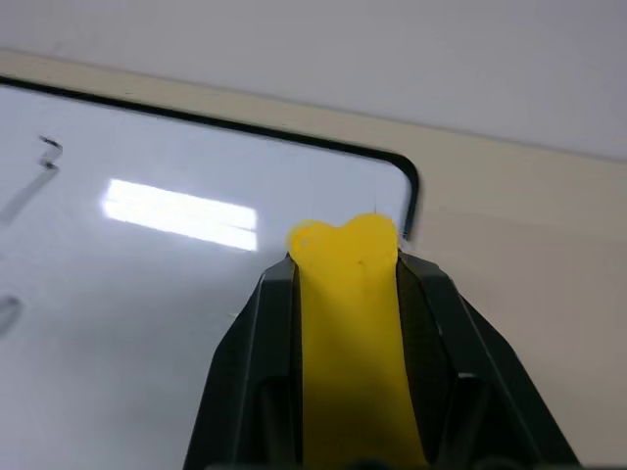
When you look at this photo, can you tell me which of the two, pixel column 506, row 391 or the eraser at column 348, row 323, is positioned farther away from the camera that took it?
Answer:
the eraser at column 348, row 323
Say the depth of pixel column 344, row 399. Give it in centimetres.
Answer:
8.3cm
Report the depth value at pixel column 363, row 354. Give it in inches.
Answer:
3.4in
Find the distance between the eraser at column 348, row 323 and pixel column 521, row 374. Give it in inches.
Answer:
1.4in
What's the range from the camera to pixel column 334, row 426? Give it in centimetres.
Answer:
8.2cm
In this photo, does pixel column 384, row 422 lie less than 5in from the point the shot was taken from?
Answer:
yes
